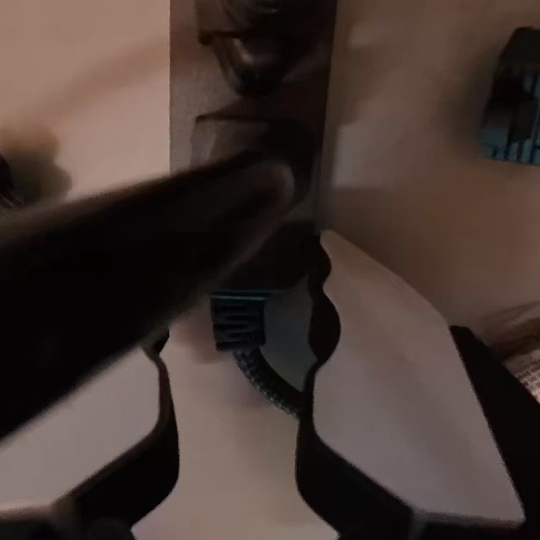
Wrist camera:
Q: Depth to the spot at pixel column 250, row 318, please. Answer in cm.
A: 13.5 centimetres
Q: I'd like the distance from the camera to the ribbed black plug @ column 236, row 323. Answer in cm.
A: 13.4 centimetres
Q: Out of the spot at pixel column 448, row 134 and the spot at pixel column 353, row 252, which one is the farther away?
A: The spot at pixel column 448, row 134
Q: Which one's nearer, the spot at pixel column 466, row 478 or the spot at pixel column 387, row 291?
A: The spot at pixel column 466, row 478
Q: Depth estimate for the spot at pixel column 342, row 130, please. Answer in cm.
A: 14.3 centimetres
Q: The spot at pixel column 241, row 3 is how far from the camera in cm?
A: 8.5 centimetres
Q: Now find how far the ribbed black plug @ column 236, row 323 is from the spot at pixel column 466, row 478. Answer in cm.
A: 7.7 centimetres
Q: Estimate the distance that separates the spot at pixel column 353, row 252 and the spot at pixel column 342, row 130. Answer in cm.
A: 4.6 centimetres
